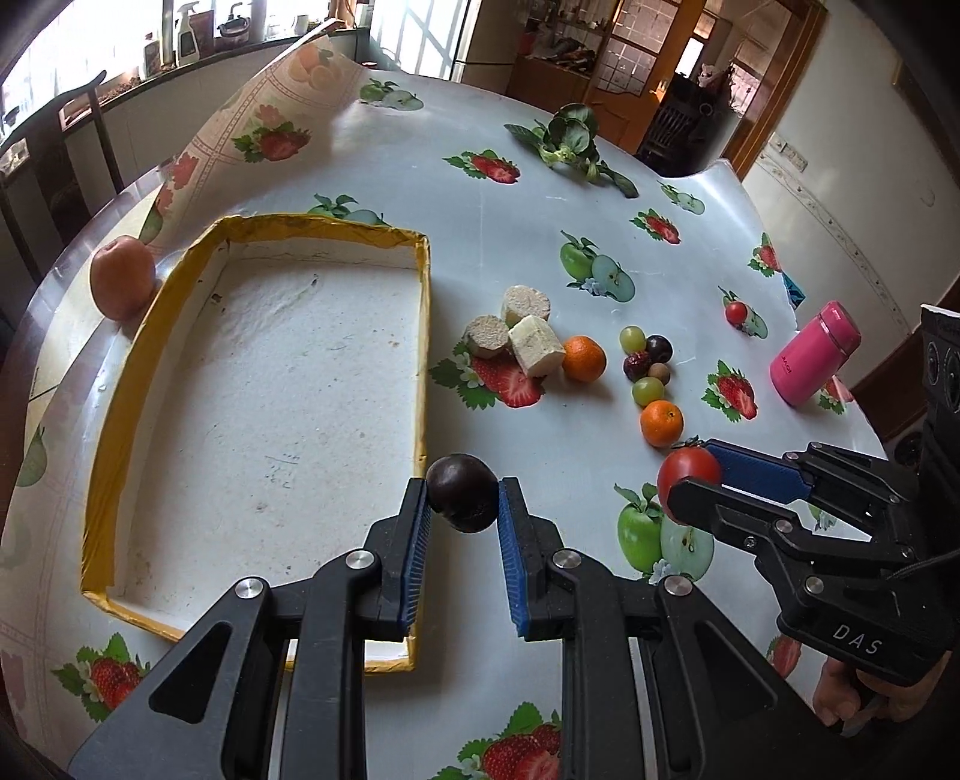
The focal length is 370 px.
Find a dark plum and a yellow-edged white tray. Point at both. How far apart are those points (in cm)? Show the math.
Dark plum: at (461, 492), depth ≈ 11.2 cm
Yellow-edged white tray: at (423, 336), depth ≈ 22.0 cm
Offset in the image plane ≈ 6.9 cm
Depth offset = 22.0 − 11.2 = 10.8 cm
Total distance = √(offset in the image plane² + depth offset²) = √(6.9² + 10.8²) = 12.8 cm
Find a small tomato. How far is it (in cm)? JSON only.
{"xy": [735, 311], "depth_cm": 35.9}
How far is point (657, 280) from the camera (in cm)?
37.4
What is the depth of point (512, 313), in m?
0.271
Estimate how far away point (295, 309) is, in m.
0.257
